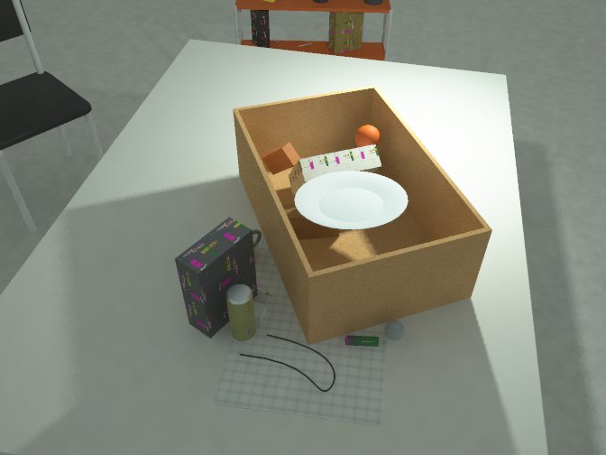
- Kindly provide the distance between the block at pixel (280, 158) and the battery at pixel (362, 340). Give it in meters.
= 0.49
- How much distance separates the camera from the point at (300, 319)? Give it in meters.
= 1.26
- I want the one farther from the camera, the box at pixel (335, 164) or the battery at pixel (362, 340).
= box
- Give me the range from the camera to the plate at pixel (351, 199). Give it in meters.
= 1.37
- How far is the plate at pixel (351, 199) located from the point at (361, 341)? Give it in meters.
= 0.34
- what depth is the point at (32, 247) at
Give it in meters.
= 2.53
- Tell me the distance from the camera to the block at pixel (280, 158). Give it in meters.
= 1.43
